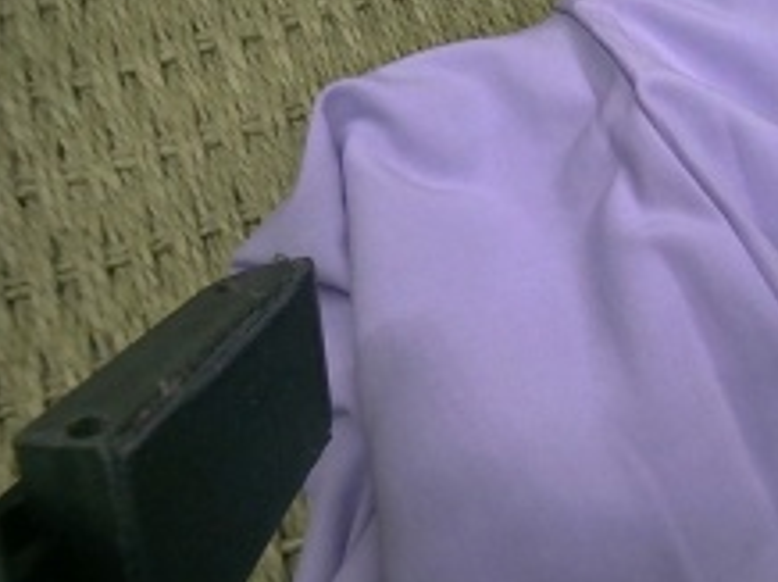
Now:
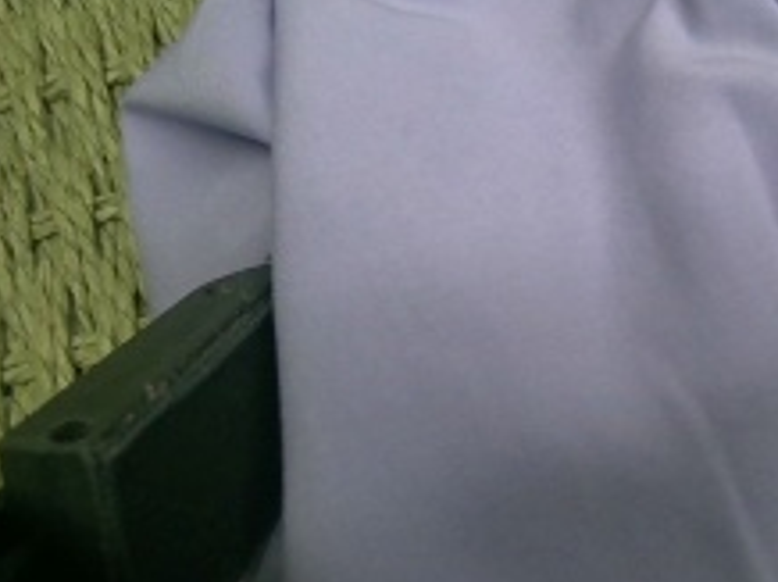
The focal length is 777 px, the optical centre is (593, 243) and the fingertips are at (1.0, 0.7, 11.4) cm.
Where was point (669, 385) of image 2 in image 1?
[631, 456]
